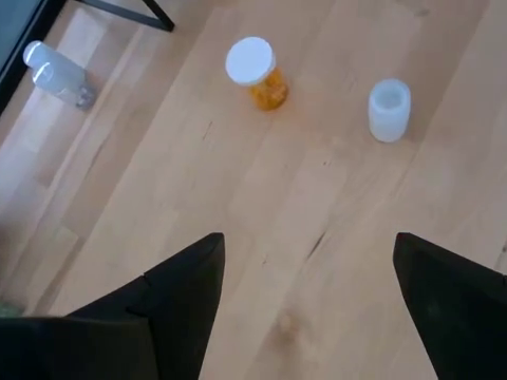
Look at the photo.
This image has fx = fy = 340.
Input: Is the white cap positioned less than 10 cm from the arm's fingertips? Write 1 for yes and 0 for no.
Output: 0
Input: the opaque white bottle relative to the jaws, all three axes please
Answer in cm.
Output: right 7.7; up 2.6; forward 17.5
